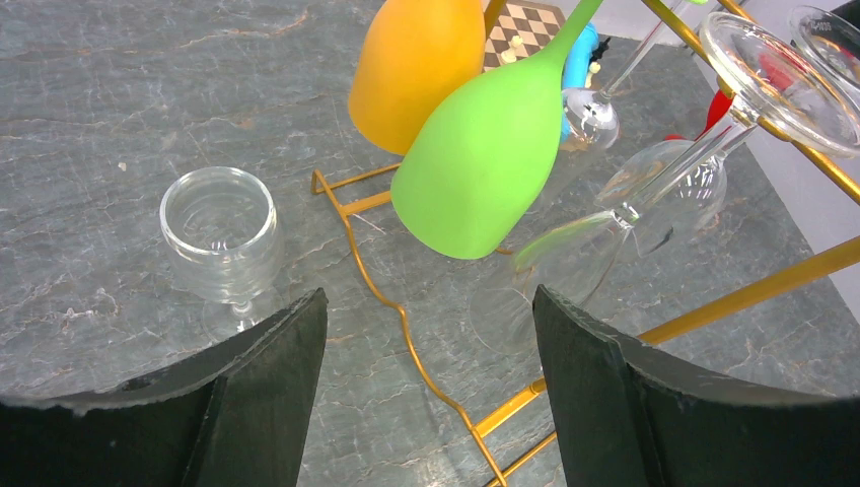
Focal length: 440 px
**Question:** Lateral offset, tool tip to the rack at <834, 259>? In centimetres, please. Digits only. Count right as positive.
**Answer:** +18.2

**Question:** remaining fingertip advance to the rack at <834, 259>? In centimetres, please. Digits only.
**Answer:** 3.9

